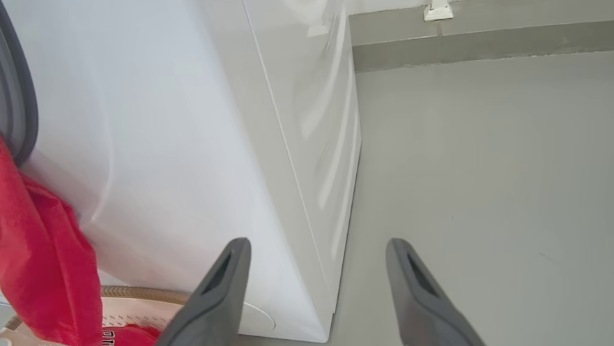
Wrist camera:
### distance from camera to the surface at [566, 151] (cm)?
Somewhere near 57.3 cm.

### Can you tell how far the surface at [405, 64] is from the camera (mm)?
It's 896 mm away.

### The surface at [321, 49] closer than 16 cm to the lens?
No

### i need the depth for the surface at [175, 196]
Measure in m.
Roughly 0.252 m from the viewpoint.

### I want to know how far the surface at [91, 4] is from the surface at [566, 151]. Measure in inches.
About 26.8 in.

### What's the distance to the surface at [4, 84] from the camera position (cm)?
The camera is 22.9 cm from the surface at [4, 84].

